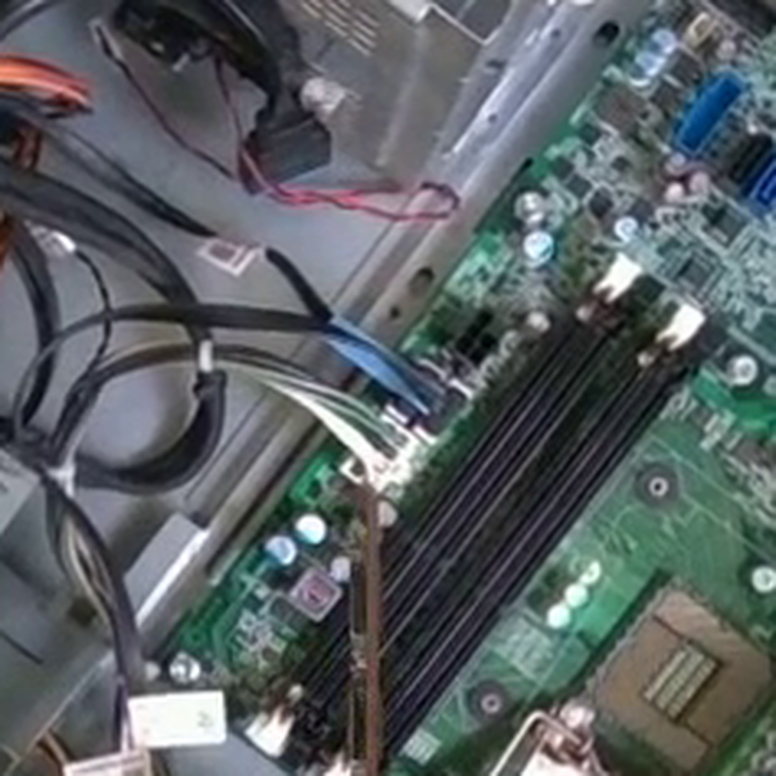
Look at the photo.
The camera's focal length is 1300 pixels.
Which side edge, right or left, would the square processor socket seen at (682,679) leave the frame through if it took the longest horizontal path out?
Left.
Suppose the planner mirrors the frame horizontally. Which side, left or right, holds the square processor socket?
Left.
